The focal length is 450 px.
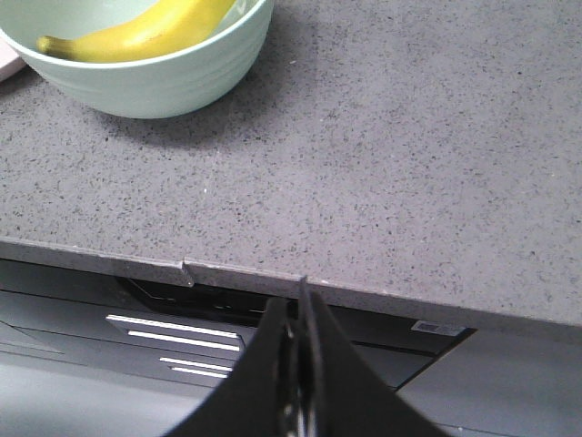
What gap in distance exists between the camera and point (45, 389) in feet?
3.379

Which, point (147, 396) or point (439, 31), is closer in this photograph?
point (439, 31)

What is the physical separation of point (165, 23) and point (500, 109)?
27.1 centimetres

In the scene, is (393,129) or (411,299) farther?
(393,129)

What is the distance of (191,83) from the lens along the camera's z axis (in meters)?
0.287

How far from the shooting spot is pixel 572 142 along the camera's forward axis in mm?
346

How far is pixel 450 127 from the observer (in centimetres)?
35.5

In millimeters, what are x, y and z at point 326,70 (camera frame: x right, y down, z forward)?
(34, -119, 389)

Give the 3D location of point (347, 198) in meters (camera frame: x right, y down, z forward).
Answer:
(0.043, -0.007, 0.324)

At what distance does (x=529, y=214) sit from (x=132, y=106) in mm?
281

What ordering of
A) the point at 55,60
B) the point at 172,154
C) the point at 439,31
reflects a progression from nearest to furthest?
1. the point at 55,60
2. the point at 172,154
3. the point at 439,31

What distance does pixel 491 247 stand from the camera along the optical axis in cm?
30.2

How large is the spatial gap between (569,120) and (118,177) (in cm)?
35.2

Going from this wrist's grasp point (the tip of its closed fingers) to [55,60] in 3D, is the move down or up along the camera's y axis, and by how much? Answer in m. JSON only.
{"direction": "up", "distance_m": 0.116}

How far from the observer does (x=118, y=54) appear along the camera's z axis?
33.9cm

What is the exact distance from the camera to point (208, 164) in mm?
340

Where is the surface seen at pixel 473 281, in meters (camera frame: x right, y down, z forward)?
(0.119, 0.047, 0.290)

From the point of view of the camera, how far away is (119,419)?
1.000 metres

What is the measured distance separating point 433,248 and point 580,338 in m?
0.105

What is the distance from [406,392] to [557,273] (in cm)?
41.0

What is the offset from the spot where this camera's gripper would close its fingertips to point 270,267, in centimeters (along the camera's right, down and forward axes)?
(-1.5, 0.7, 18.1)

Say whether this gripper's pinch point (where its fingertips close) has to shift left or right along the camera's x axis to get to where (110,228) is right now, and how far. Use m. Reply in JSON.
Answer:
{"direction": "left", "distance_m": 0.127}

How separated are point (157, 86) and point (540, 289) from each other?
272 mm

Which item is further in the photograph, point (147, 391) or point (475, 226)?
point (147, 391)

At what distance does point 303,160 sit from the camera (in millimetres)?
341

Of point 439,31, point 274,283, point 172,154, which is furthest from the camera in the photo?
point 439,31

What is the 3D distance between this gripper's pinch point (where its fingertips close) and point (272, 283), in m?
0.187
